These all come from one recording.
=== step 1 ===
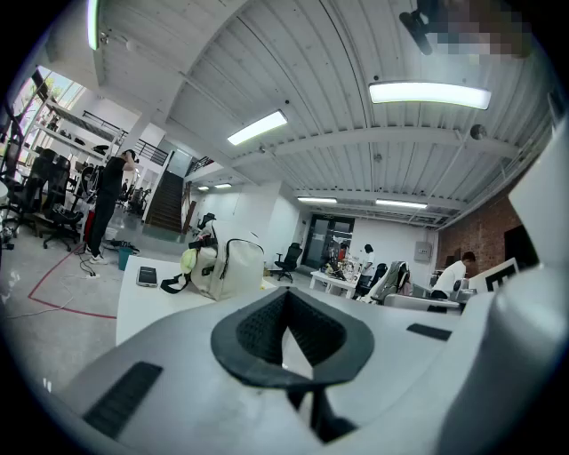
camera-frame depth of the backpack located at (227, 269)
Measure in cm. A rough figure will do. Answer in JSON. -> {"result_cm": 47}
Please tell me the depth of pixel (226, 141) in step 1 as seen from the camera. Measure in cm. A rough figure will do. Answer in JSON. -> {"result_cm": 264}
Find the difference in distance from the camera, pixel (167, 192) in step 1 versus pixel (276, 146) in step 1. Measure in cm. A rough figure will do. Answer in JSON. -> {"result_cm": 190}
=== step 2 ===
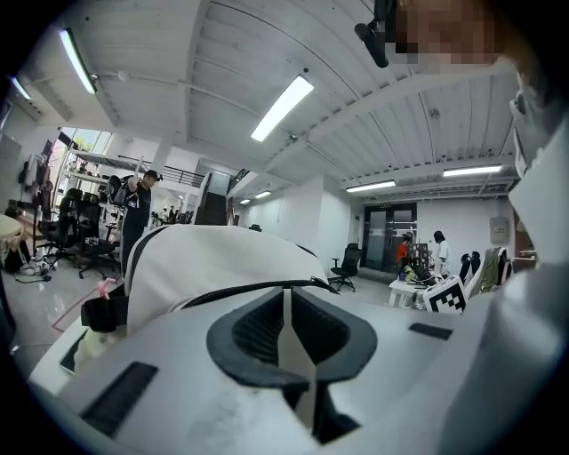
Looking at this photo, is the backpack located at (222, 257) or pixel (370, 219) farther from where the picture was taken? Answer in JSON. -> {"result": "pixel (370, 219)"}
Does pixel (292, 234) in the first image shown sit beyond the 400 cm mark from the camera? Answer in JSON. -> {"result": true}
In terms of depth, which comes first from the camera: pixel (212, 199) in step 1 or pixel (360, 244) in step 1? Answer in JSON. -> {"result": "pixel (360, 244) in step 1"}
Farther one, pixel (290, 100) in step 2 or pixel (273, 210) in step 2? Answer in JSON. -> {"result": "pixel (273, 210) in step 2"}
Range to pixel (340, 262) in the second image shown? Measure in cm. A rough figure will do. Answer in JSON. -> {"result_cm": 369}
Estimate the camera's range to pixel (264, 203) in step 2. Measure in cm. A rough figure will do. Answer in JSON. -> {"result_cm": 527}
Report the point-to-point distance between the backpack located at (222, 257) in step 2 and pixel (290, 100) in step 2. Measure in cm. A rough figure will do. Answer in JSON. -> {"result_cm": 163}
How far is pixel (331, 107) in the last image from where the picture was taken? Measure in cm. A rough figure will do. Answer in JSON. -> {"result_cm": 142}
